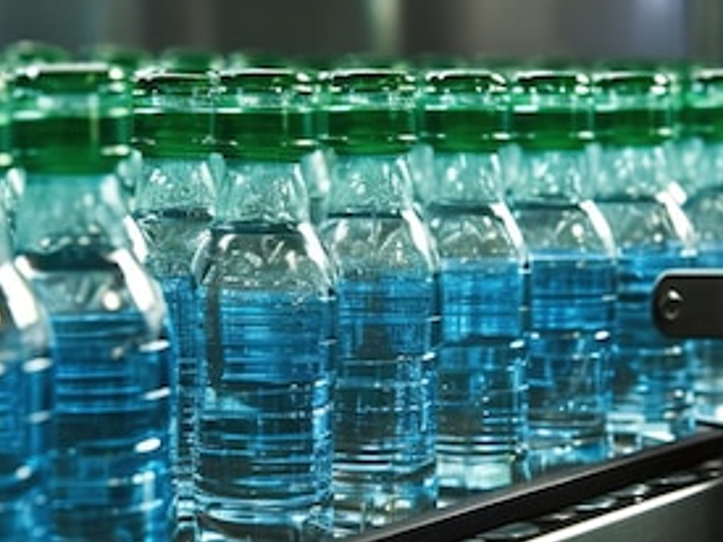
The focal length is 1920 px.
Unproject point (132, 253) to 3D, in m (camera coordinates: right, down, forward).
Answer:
(-0.12, -0.01, 1.00)

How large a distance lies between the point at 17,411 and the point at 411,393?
1.22ft

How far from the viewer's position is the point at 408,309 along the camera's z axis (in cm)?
123

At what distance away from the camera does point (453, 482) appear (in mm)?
1281

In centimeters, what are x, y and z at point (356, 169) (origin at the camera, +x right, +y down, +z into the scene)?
(0, -6, 122)

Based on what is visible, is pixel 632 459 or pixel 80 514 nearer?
pixel 80 514

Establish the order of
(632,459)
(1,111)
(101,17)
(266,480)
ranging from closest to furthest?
1. (1,111)
2. (266,480)
3. (632,459)
4. (101,17)

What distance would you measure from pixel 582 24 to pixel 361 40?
1.57 feet

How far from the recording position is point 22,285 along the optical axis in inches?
36.3

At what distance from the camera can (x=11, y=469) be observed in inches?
36.3

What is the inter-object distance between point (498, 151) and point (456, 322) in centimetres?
12

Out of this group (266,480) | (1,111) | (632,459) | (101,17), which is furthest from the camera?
(101,17)

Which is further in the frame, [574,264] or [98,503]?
[574,264]

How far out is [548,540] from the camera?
3.79 ft

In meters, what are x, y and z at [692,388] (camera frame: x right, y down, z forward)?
(0.28, 0.10, 1.61)

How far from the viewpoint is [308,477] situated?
114cm

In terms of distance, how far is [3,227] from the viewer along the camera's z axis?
0.92 m

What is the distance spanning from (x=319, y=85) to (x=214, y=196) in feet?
0.32

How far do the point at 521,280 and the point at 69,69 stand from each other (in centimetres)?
46

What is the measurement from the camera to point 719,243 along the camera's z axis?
165 cm

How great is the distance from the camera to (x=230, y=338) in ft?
3.77

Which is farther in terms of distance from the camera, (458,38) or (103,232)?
(458,38)

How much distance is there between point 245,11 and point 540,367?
266 centimetres
